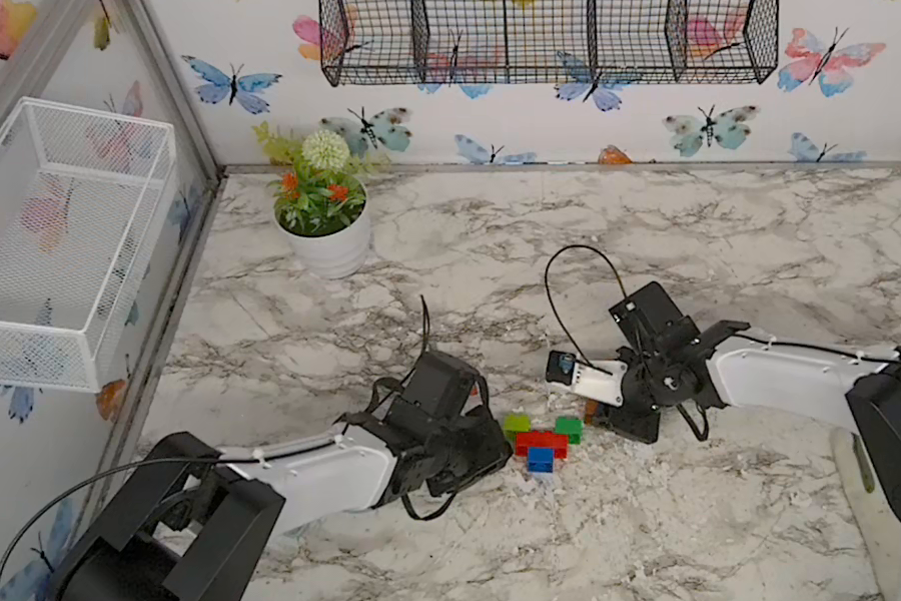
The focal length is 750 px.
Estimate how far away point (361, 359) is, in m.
1.013
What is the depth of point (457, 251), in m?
1.136
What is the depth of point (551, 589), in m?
0.831
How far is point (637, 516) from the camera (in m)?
0.881
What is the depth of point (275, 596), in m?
0.828
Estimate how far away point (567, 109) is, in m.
1.192
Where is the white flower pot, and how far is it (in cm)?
(331, 253), 104.6 cm
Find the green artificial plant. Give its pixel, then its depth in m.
(319, 188), 0.988 m
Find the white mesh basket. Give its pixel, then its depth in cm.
(46, 247), 88.4 cm
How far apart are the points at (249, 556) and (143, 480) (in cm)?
8.4
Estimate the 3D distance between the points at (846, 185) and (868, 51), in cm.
21.7
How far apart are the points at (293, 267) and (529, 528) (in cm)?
51.2
